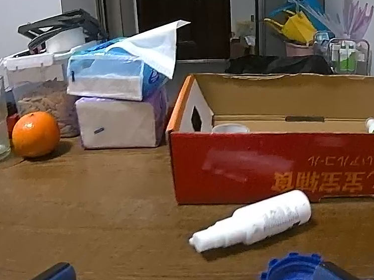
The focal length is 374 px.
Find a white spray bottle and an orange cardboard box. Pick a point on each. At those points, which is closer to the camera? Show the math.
White spray bottle: pixel (254, 223), depth: about 27.5 cm
Orange cardboard box: pixel (327, 171), depth: about 31.5 cm
Depths: 27.5 < 31.5
Closer to the camera: white spray bottle
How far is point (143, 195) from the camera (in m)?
0.364
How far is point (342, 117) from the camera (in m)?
0.520
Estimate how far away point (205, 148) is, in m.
0.313
